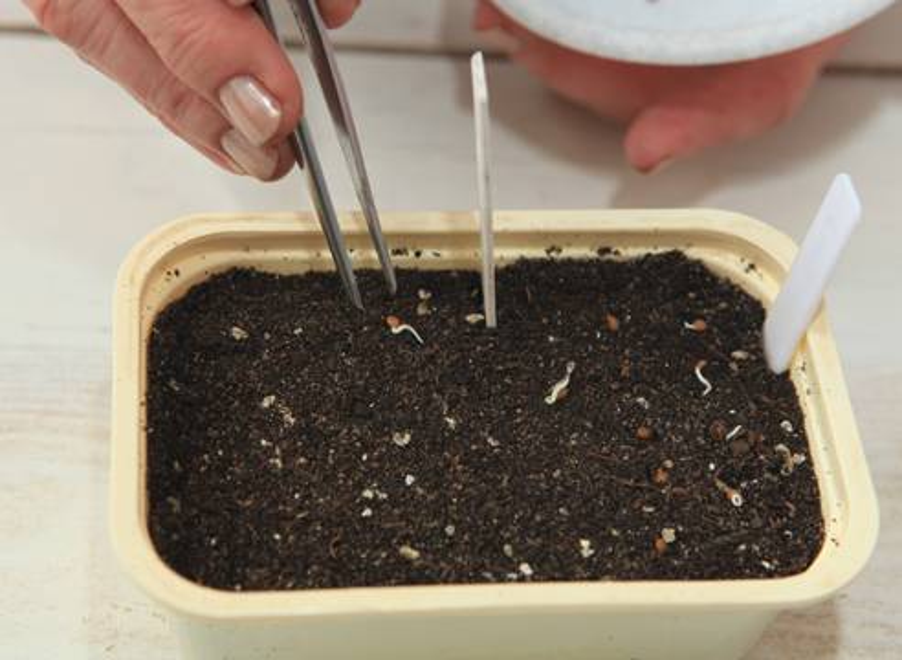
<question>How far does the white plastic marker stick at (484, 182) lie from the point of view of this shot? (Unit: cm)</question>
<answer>approximately 40.1 centimeters</answer>
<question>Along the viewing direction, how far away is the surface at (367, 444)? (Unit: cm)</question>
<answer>approximately 41.2 centimeters</answer>
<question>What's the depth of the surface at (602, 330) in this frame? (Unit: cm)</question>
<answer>approximately 43.5 centimeters</answer>
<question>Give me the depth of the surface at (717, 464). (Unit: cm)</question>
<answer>approximately 41.3 centimeters</answer>
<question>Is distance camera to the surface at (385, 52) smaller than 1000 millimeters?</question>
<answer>yes</answer>
